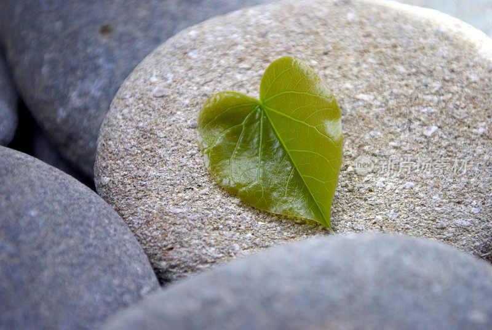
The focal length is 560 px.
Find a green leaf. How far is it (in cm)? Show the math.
Pixel: (277, 142)
Opposite edges: (238, 93), (329, 227)
Size in the image = √((329 - 238)² + (227 - 93)²) = 162 px
Actual size ≈ 4.6 cm
Depth = focal length × actual size / size in the image = 560 × 4.6 / 162 = 15.9 cm
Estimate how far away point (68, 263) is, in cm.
13.5
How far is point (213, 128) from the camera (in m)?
0.163
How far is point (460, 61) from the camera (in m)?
0.174
